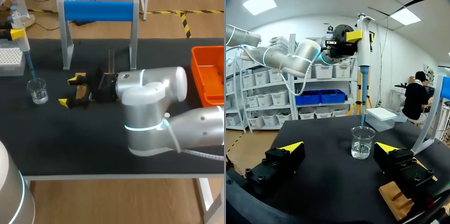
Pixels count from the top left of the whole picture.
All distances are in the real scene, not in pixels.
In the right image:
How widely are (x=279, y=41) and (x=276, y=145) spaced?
5.658 feet

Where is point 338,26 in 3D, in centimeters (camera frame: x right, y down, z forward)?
(0.1, -26.9, 22.3)

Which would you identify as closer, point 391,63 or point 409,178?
point 409,178

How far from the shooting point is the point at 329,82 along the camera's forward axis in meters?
2.09

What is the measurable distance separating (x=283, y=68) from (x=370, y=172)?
0.49 metres

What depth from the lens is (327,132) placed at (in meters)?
0.41

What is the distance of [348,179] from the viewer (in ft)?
0.65

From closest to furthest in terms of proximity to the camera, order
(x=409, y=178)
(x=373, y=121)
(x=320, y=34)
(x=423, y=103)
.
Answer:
1. (x=409, y=178)
2. (x=373, y=121)
3. (x=423, y=103)
4. (x=320, y=34)

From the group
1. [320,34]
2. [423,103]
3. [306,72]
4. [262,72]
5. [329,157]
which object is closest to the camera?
[329,157]

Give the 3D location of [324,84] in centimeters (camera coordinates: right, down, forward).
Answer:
(-28.2, -59.5, 208.4)

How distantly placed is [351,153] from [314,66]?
5.216 feet

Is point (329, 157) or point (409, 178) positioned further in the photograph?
point (329, 157)

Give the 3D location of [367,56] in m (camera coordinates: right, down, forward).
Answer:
(0.061, -0.115, 0.176)

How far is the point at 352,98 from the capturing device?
1.86 metres

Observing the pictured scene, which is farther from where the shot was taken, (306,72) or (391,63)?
(391,63)

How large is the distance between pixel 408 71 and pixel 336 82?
247.5 cm

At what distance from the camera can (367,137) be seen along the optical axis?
260 mm

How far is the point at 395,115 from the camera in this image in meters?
0.39

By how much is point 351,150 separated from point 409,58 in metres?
3.60

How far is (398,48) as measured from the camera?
210.6cm

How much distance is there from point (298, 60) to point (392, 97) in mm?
2637

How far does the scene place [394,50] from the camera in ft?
6.91

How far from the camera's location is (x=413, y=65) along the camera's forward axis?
7.878 feet
